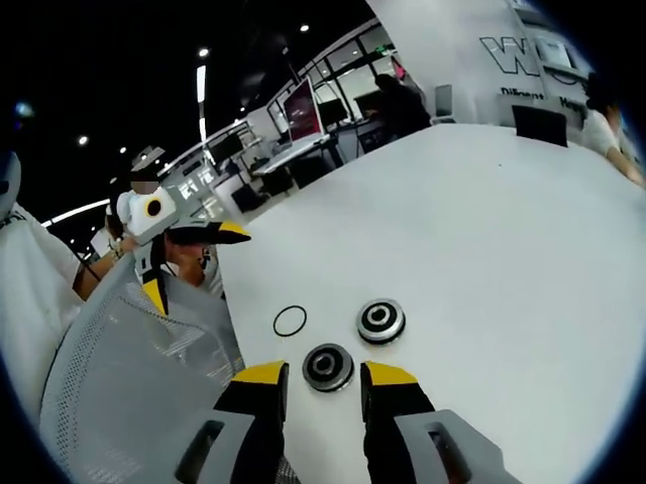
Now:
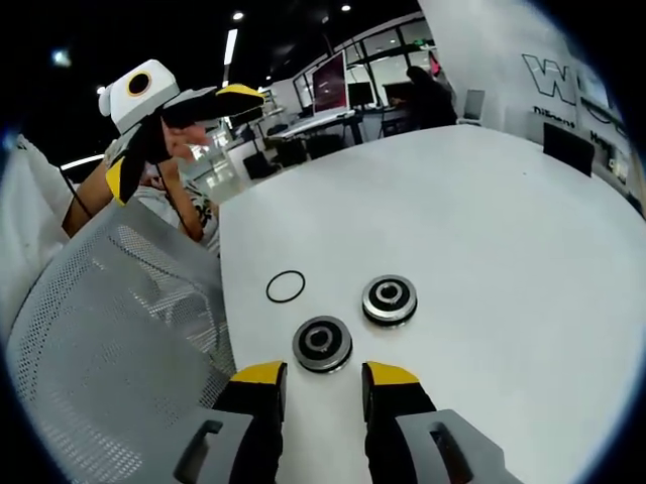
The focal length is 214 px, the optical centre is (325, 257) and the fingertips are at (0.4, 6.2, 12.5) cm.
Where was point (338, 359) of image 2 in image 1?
[342, 378]
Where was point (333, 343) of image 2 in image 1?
[336, 366]
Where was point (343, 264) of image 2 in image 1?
[338, 293]
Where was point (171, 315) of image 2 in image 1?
[185, 355]
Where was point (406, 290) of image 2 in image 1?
[393, 311]
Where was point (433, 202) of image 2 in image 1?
[414, 216]
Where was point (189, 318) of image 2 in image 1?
[204, 356]
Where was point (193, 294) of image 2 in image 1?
[204, 336]
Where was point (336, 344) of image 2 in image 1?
[339, 366]
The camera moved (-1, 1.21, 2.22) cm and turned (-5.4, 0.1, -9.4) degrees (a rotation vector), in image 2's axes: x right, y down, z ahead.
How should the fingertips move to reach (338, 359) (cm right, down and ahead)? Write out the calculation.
Same point in image 1: (342, 378)
Lens distortion: too large to triangulate
Depth ~ 12.8 cm
Right of the camera ~ 0.9 cm
Down from the camera ~ 6.6 cm
Offset = (right, down, depth) - fingertips = (0.9, 6.6, 12.8) - (0.4, 6.2, 12.5) = (0.5, 0.4, 0.3) cm
Between the fingers? yes
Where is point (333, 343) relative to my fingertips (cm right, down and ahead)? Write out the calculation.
Same point in image 1: (336, 366)
Lens distortion: too large to triangulate
Depth ~ 13.5 cm
Right of the camera ~ 0.6 cm
Down from the camera ~ 5.7 cm
Offset = (right, down, depth) - fingertips = (0.6, 5.7, 13.5) - (0.4, 6.2, 12.5) = (0.2, -0.5, 1.0) cm
Between the fingers? maybe
